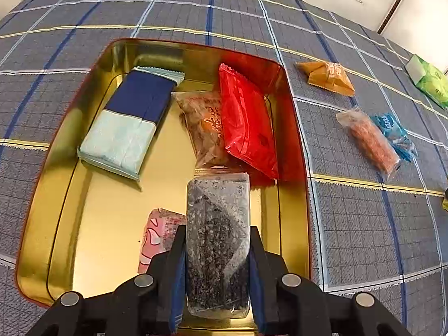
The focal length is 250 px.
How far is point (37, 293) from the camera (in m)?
0.112
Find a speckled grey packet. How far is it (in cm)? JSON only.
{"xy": [218, 199], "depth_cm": 10.2}
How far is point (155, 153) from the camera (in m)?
0.211
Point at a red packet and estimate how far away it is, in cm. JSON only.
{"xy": [245, 117], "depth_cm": 20.2}
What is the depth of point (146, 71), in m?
0.235
